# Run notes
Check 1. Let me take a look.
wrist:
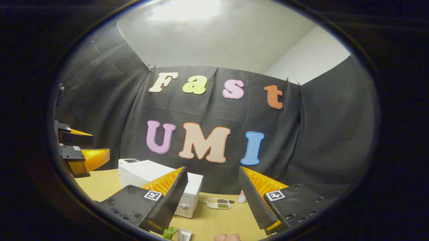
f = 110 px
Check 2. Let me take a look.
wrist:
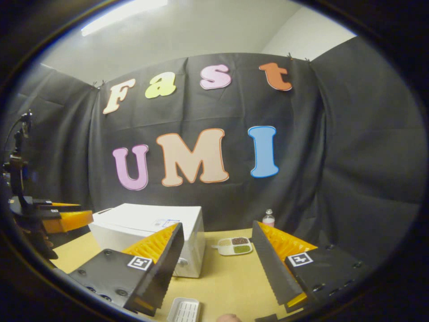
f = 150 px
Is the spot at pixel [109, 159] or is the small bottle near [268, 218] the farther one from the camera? the spot at pixel [109, 159]
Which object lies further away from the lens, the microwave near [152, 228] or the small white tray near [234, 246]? the small white tray
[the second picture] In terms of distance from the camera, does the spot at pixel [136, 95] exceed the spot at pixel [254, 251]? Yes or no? yes
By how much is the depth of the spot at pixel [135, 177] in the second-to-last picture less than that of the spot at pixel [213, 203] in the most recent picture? 1.4 ft
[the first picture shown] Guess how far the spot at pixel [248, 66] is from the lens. about 7.7 ft
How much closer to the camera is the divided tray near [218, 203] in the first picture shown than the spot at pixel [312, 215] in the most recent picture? 0.6 ft
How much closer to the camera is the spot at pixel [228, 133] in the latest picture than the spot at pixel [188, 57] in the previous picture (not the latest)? 4.2 ft
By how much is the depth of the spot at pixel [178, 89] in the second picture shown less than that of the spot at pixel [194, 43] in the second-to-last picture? 2.8 ft
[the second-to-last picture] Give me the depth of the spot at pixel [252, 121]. about 2.9 ft
